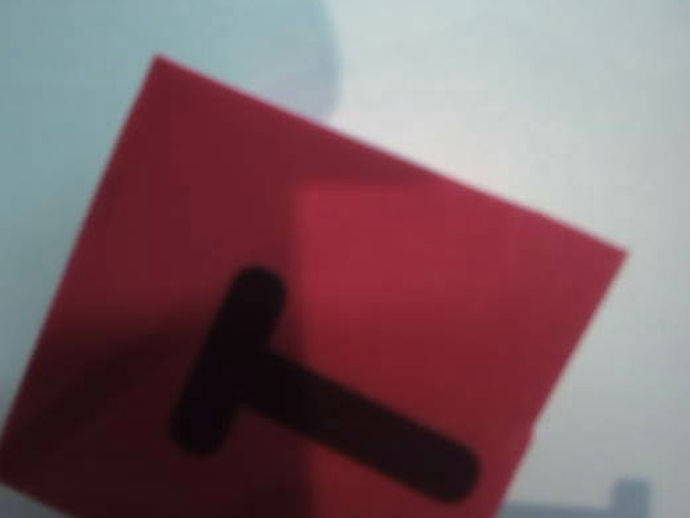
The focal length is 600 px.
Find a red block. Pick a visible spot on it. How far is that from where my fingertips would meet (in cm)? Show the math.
Where the fingertips would meet: pixel (228, 449), depth ≈ 9.5 cm
Red block: pixel (441, 300), depth ≈ 3.5 cm
Ahead = object depth - fingertip depth = 3.5 - 9.5 = -6.0 cm
Right of the fingertips ≈ 1.8 cm
Down from the fingertips ≈ -3.3 cm
Straight-line distance = sqrt(ahead^2 + right^2 + down^2) = sqrt((-6.0)^2 + 1.8^2 + (-3.3)^2) = 7.1 cm
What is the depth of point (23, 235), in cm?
11.7
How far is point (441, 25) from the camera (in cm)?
10.4
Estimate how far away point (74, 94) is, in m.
0.11
